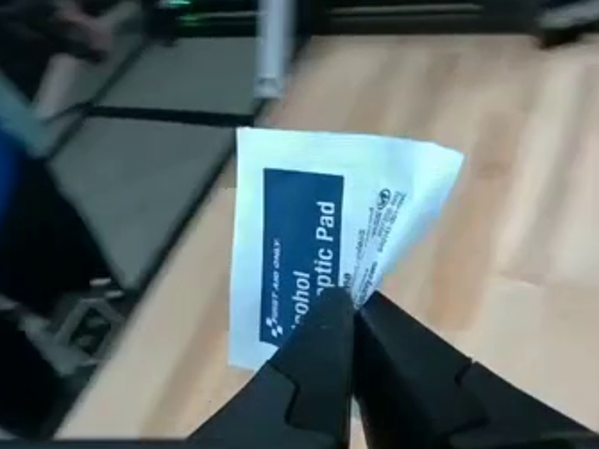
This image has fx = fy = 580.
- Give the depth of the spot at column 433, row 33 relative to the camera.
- Around 24.6 in.
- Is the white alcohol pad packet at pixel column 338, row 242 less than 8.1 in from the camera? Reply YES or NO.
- YES.
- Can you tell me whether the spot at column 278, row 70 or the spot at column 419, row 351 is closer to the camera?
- The spot at column 419, row 351.
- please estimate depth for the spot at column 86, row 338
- Around 19.2 in.
